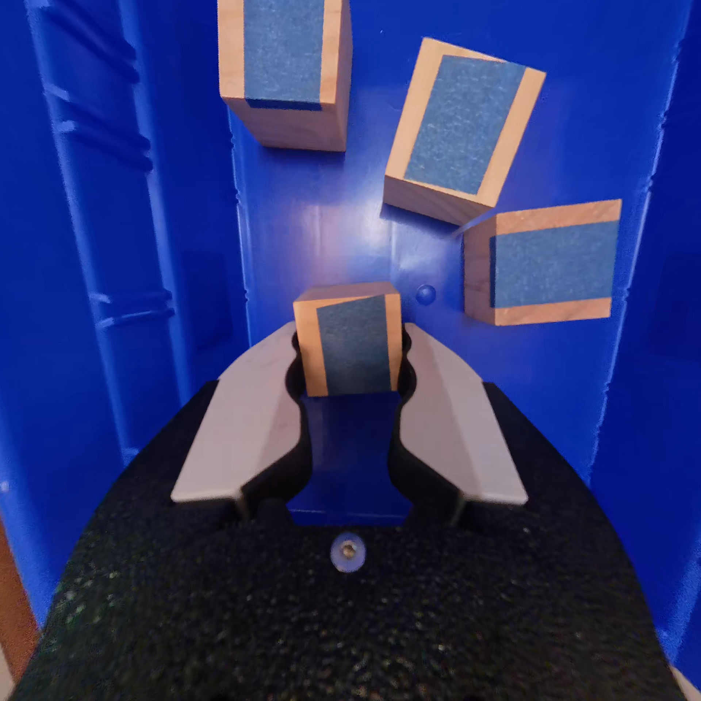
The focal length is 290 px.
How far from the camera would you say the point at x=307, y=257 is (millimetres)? Its depth is about 145 mm.
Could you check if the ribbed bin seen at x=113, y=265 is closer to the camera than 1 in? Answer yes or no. No.
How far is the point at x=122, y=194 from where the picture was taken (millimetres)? I'd say 85 mm.
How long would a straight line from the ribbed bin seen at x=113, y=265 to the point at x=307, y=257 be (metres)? Roughly 0.080 m.
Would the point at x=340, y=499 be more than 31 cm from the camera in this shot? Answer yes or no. No.
